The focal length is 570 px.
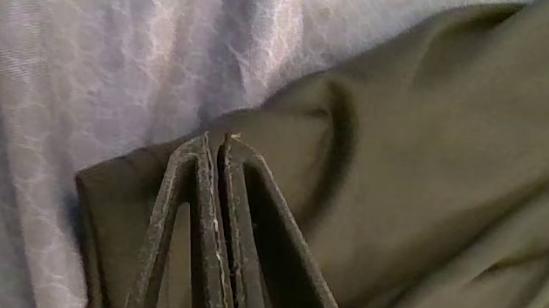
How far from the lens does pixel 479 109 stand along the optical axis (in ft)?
0.84

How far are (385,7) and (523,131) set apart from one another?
0.11 metres

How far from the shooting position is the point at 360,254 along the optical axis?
0.22 m

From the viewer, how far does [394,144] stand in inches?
8.60

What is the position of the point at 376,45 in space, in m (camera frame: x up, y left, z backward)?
(0.039, -0.035, -0.217)

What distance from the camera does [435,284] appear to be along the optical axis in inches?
9.90

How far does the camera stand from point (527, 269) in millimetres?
331

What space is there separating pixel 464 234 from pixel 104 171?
0.20 metres

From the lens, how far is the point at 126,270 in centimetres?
12.5

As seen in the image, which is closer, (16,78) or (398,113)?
(16,78)

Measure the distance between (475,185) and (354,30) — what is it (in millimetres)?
103

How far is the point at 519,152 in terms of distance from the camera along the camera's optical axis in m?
0.29

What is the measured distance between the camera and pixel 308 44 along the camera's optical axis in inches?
7.71

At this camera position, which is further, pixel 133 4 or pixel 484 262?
pixel 484 262

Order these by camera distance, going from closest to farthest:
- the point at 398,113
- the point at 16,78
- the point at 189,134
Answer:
the point at 16,78, the point at 189,134, the point at 398,113

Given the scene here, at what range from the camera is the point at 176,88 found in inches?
6.18

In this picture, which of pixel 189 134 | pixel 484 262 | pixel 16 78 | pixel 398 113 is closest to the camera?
pixel 16 78

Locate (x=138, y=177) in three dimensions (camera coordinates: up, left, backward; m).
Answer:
(-0.005, 0.030, -0.123)

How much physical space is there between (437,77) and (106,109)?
136 millimetres

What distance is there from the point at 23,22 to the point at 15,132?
2.3 cm

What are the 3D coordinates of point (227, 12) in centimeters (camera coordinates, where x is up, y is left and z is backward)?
(4.1, 1.4, -16.6)

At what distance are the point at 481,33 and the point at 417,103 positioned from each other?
0.06 m
